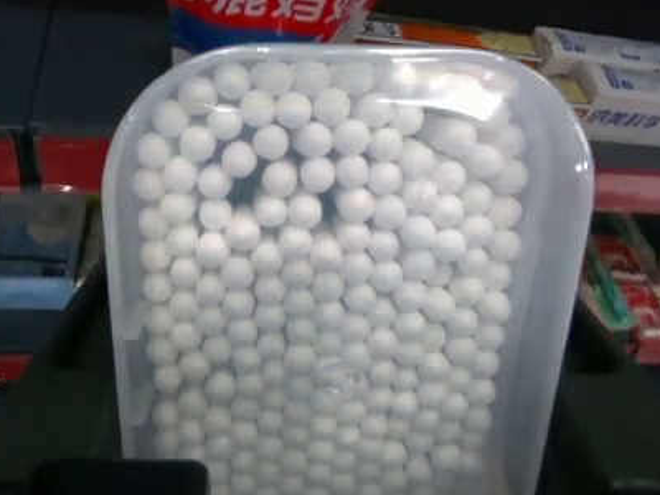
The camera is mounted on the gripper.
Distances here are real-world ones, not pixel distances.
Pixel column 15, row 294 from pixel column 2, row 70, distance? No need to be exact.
40 cm
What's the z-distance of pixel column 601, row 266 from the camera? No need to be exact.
100 cm
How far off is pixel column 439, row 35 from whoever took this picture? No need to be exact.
45 cm
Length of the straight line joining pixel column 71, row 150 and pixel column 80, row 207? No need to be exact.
43 cm
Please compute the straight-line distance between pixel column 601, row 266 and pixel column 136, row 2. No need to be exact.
87 cm
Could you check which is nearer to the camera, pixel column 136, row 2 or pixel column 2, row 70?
pixel column 2, row 70
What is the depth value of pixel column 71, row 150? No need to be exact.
37 cm
